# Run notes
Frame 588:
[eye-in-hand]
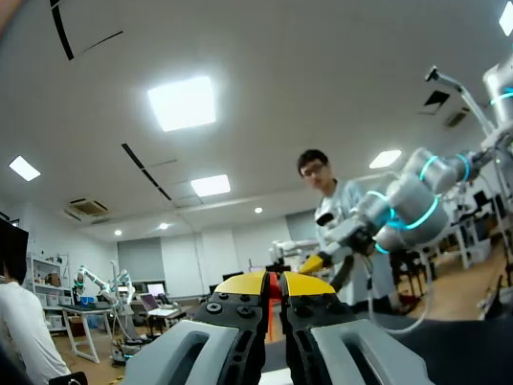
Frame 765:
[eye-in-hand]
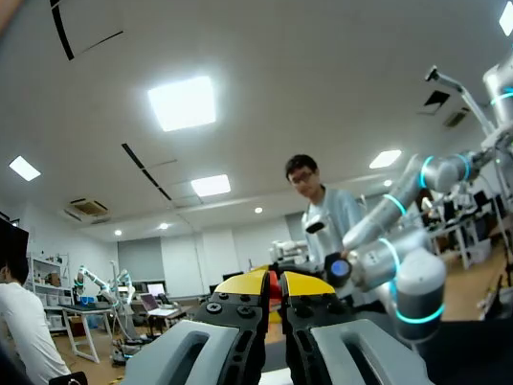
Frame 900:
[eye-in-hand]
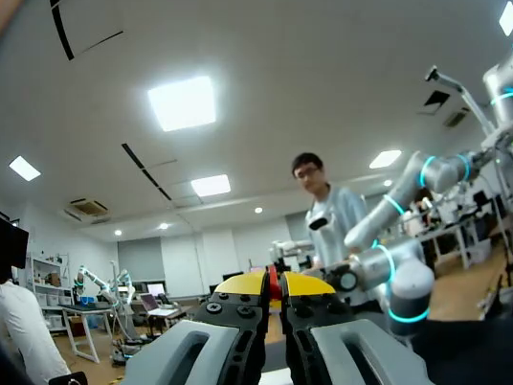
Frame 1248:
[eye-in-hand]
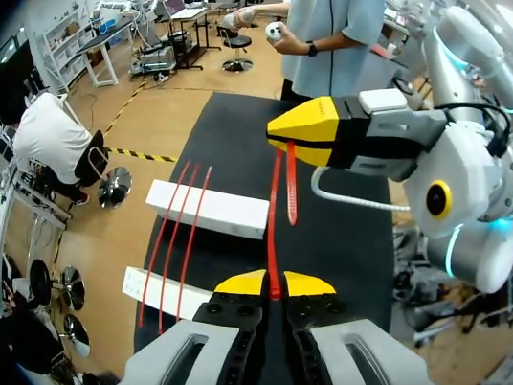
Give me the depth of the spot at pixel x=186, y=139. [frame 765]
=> 225 cm.
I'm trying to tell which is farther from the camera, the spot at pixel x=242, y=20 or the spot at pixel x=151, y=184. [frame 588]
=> I think the spot at pixel x=151, y=184.
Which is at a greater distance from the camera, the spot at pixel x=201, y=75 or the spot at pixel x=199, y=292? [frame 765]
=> My answer is the spot at pixel x=199, y=292.
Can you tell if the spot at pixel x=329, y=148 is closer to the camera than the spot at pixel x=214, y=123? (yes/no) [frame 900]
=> No.
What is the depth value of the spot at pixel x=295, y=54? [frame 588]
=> 149 cm, roughly.
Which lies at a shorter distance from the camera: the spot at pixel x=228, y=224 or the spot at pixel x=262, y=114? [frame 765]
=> The closer one is the spot at pixel x=262, y=114.
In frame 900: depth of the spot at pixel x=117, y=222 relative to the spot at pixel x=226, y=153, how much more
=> 105 cm farther.
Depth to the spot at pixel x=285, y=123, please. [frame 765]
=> Estimated at 239 cm.
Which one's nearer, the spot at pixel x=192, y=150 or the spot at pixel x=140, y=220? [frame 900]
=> The spot at pixel x=192, y=150, I think.
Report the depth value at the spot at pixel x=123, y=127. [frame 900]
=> About 177 cm from the camera.
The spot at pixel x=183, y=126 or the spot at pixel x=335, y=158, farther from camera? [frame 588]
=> Probably the spot at pixel x=335, y=158.
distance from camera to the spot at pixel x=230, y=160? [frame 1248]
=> I'd estimate 60 cm.
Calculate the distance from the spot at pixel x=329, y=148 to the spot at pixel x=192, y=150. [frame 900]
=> Best guess: 210 cm.
